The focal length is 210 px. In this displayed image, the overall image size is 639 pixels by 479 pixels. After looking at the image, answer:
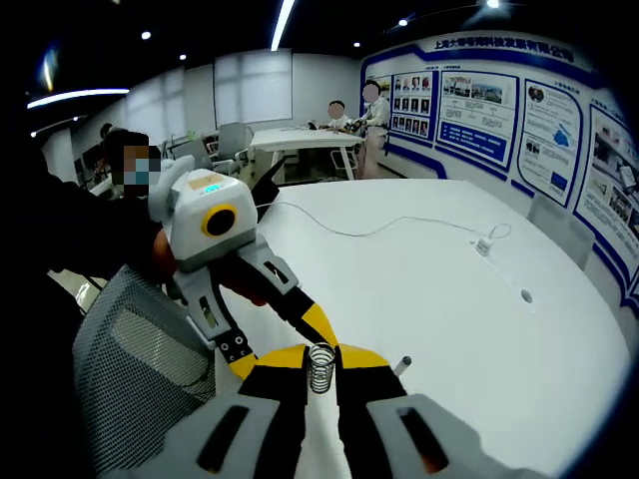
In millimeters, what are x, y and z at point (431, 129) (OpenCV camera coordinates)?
(1506, -1647, 2326)

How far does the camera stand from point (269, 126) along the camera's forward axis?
3829mm

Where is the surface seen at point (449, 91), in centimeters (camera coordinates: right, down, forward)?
(158.5, -196.5, 174.3)

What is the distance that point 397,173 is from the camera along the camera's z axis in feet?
11.33

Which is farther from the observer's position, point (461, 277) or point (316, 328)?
point (461, 277)

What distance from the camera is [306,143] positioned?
1889 mm

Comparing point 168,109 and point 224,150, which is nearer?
point 224,150

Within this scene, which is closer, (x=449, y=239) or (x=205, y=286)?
(x=205, y=286)

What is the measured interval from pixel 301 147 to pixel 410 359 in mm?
2068

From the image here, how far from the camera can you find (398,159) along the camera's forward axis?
3.31 meters

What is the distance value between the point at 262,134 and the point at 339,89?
243.6cm

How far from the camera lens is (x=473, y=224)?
0.54 metres

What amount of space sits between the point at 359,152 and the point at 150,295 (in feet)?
8.50

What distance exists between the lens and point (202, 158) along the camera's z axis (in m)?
1.96

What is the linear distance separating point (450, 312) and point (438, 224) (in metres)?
0.31

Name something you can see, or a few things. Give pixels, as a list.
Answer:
- spring [319,368]

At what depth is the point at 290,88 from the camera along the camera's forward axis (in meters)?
3.45

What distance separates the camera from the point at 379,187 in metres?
0.74
